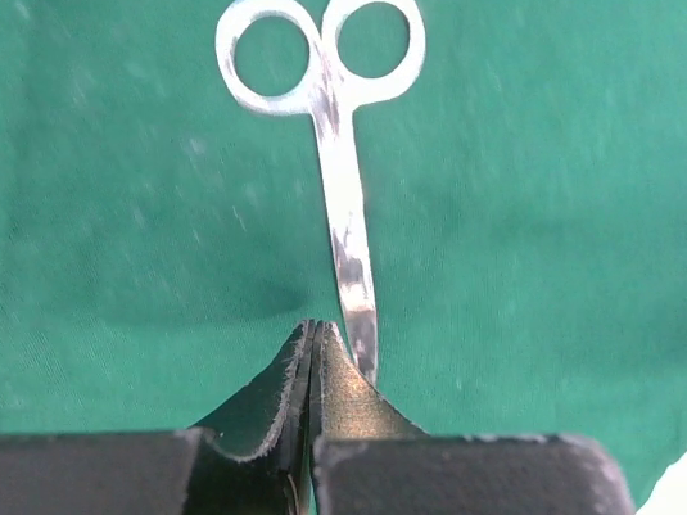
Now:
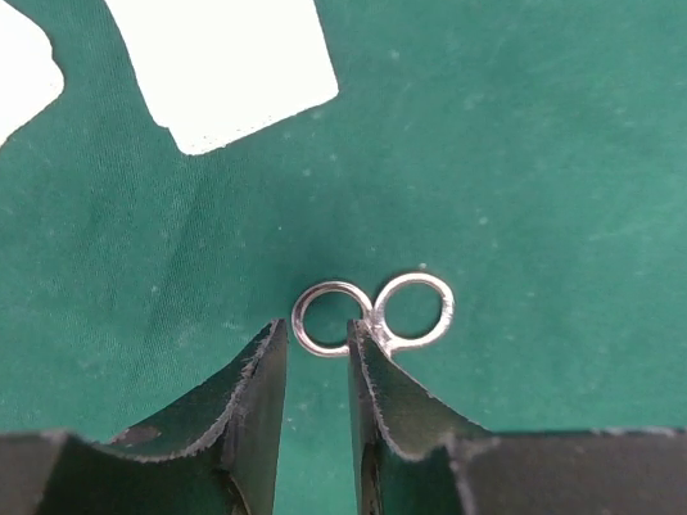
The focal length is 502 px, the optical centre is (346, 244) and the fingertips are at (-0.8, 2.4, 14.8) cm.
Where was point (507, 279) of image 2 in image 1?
out of view
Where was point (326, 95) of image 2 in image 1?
out of view
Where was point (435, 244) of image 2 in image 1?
out of view
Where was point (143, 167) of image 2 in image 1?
out of view
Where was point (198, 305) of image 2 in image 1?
[90, 38]
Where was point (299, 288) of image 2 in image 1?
[222, 1]
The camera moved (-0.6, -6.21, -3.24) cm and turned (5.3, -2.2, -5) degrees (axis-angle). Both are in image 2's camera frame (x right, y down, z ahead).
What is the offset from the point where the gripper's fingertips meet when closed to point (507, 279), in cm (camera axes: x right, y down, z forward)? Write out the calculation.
Same point in image 1: out of view, so can't triangulate
Depth ≈ 16.7 cm
Right of the camera = (x - centre x) · depth / focal length = (507 - 346) · 16.7 / 502 = 5.4 cm
Down from the camera = (y - centre y) · depth / focal length = (279 - 244) · 16.7 / 502 = 1.2 cm
From the fingertips = (right, down, depth) - fingertips = (5.4, 1.2, 16.7) - (-0.8, 2.4, 14.8) = (6.2, -1.2, 1.9) cm
Between the fingers? no
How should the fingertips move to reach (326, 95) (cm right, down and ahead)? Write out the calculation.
Same point in image 1: out of view, so can't triangulate
Depth ≈ 13.7 cm
Right of the camera = (x - centre x) · depth / focal length = (326 - 346) · 13.7 / 502 = -0.5 cm
Down from the camera = (y - centre y) · depth / focal length = (95 - 244) · 13.7 / 502 = -4.1 cm
From the fingertips = (right, down, depth) - fingertips = (-0.5, -4.1, 13.7) - (-0.8, 2.4, 14.8) = (0.3, -6.5, -1.1) cm
Between the fingers? no
